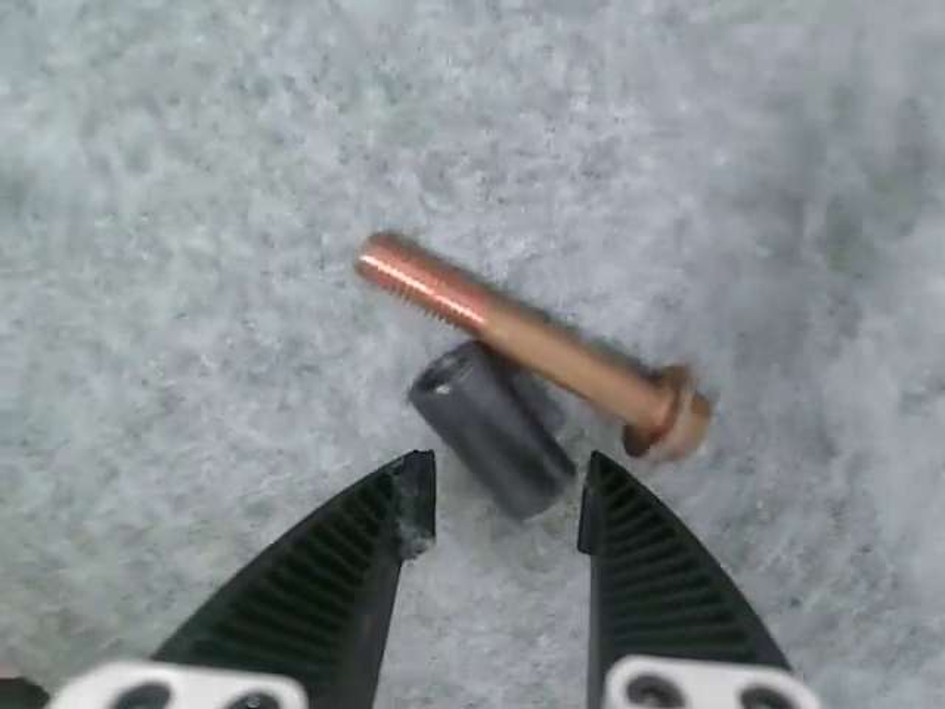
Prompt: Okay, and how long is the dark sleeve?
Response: 37 mm

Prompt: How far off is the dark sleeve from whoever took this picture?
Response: 129 mm

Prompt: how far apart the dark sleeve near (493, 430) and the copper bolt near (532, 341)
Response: 19 mm

